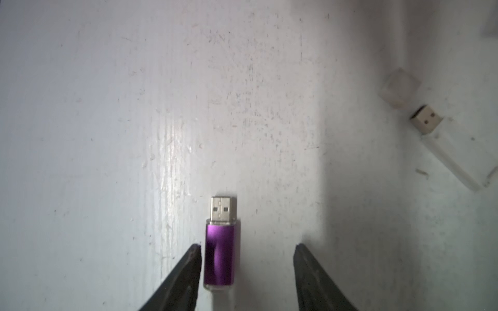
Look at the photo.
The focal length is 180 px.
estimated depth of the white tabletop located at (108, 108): 11.4 cm
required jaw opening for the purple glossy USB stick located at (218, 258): 1.7 cm
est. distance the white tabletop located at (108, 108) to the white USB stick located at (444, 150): 21.1 cm
